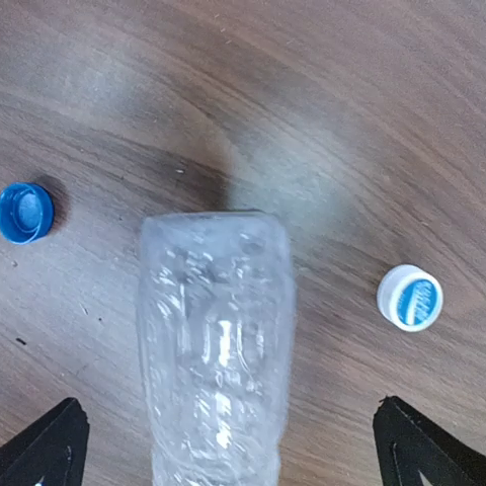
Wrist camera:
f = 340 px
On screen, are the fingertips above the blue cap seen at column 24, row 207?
No.

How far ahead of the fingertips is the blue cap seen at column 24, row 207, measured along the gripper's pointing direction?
89 millimeters.

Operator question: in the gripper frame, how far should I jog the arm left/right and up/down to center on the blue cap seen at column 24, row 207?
Left 108 millimeters, up 40 millimeters.

